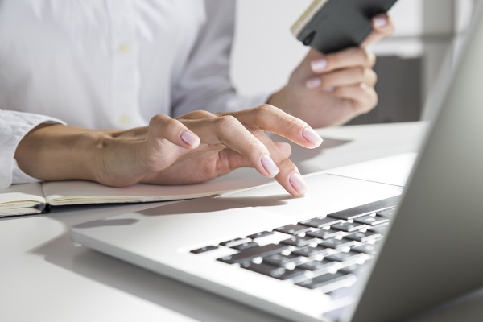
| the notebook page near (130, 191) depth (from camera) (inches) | 27.3 |
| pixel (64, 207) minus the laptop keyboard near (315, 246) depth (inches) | 7.6 |
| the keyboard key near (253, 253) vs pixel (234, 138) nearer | keyboard key near (253, 253) |
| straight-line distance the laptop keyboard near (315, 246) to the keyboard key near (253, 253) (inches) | 1.5 |
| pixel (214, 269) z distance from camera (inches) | 18.6 |
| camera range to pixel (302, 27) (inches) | 33.5 |
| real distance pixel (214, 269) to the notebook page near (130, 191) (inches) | 9.4 |
